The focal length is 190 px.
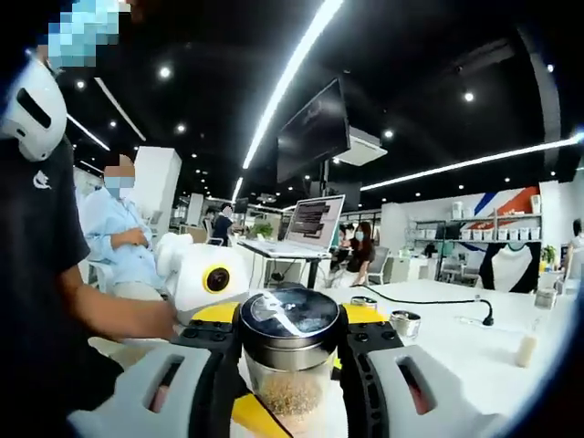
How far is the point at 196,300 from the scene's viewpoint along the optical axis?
0.13 meters

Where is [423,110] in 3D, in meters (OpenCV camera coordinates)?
(2.080, -1.674, 2.095)

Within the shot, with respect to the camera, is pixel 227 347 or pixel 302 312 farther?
pixel 302 312

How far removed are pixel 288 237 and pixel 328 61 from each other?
7.550 feet

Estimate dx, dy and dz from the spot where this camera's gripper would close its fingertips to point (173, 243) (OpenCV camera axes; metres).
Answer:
(-0.119, -0.032, 0.027)

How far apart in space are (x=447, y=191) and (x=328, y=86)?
5655mm

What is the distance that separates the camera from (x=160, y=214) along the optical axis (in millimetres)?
3401

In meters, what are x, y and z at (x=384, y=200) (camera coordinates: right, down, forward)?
(3.128, -0.603, 5.806)

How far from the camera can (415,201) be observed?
199.59 inches

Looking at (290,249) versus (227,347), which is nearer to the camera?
(227,347)

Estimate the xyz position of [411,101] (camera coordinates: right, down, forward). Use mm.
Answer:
(1806, -1730, 2027)

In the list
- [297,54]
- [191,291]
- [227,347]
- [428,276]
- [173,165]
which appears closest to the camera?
[227,347]

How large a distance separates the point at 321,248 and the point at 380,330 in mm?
675

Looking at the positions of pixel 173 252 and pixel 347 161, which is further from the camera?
pixel 347 161

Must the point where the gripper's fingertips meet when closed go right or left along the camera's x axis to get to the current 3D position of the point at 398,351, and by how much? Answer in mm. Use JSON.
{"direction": "right", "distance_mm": 30}

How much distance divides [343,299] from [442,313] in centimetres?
31.7

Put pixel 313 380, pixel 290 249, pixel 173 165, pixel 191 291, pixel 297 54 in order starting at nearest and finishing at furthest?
1. pixel 313 380
2. pixel 191 291
3. pixel 290 249
4. pixel 297 54
5. pixel 173 165

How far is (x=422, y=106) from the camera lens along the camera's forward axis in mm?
2010

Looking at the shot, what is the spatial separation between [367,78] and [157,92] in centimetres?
356.6

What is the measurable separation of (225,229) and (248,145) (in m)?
2.11

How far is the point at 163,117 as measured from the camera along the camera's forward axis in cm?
316.9

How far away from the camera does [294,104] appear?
2811 mm

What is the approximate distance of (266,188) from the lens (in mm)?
6597

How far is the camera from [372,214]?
18.846ft

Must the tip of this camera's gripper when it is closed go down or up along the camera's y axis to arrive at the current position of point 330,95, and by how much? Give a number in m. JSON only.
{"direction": "up", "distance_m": 0.571}

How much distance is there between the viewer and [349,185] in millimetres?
2017

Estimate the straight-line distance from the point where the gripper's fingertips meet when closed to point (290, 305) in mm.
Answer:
32
